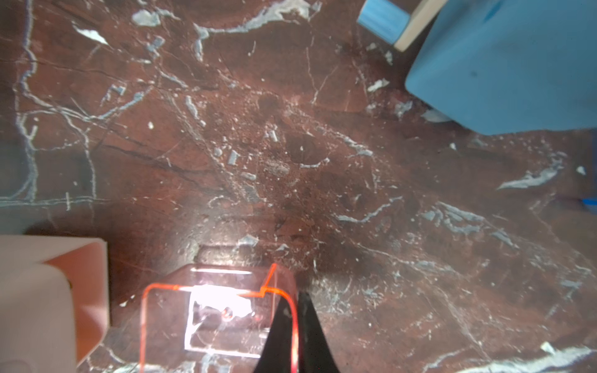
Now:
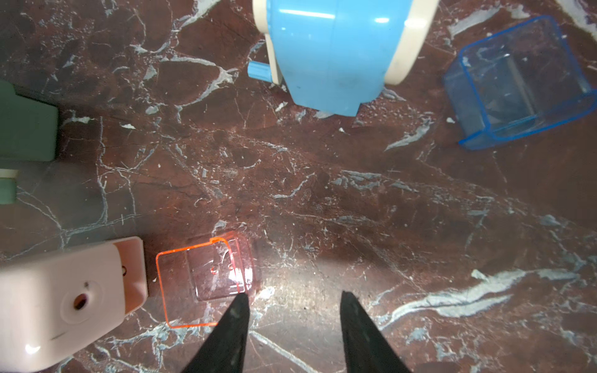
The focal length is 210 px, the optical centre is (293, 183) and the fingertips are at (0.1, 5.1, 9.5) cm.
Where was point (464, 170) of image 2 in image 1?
[574, 234]
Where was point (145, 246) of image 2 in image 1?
[110, 251]
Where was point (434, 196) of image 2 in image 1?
[534, 257]
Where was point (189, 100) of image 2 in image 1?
[223, 23]
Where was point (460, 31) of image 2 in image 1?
out of view
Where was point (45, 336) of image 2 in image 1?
out of view
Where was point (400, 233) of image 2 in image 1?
[484, 293]
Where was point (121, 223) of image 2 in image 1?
[64, 207]
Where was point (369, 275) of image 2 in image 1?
[435, 335]
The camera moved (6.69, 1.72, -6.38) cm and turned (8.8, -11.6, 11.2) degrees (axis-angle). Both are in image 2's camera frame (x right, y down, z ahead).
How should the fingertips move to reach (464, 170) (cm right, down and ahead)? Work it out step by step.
Match in image 1: (574, 234)
Lens distortion: small
With the camera's turn undone = (574, 234) rotated by (-8.8, 11.6, -11.2) degrees = (769, 210)
Shift in x = 769 - 464 = 305 px
Pixels from centre = 769 - 293 = 476 px
Depth = (focal length · move right - pixels from centre · move ahead) / shift = (210 · 6.69 - 476 · (-6.38)) / 305 = (1404.9 - (-3036.88)) / 305 = 4441.78 / 305 = 14.6 cm
Right of the camera = (x - centre x) · depth / focal length = (464 - 293) · 14.6 / 210 = 11.9 cm
Down from the camera = (y - centre y) · depth / focal length = (170 - 183) · 14.6 / 210 = -0.9 cm
Offset = (right, down, depth) - fingertips = (11.9, -0.9, 14.6) - (0.1, 5.1, 9.5) = (11.8, -6.0, 5.1) cm
Between the fingers? no
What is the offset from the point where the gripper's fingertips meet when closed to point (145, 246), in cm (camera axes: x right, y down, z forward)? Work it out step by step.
Match in image 1: (110, 251)
Lens distortion: small
With the camera's turn undone = (110, 251) rotated by (-8.8, 11.6, -11.2) degrees = (182, 306)
Shift in y = 306 - 246 = 60 px
Pixels from centre = 306 - 183 = 123 px
Depth = (focal length · move down - pixels from centre · move ahead) / shift = (210 · 1.72 - 123 · (-6.38)) / 60 = (361.2 - (-784.74)) / 60 = 1145.94 / 60 = 19.1 cm
Right of the camera ≈ -13.5 cm
Down from the camera ≈ 5.3 cm
Offset = (right, down, depth) - fingertips = (-13.5, 5.3, 19.1) - (0.1, 5.1, 9.5) = (-13.6, 0.2, 9.6) cm
Between the fingers? no
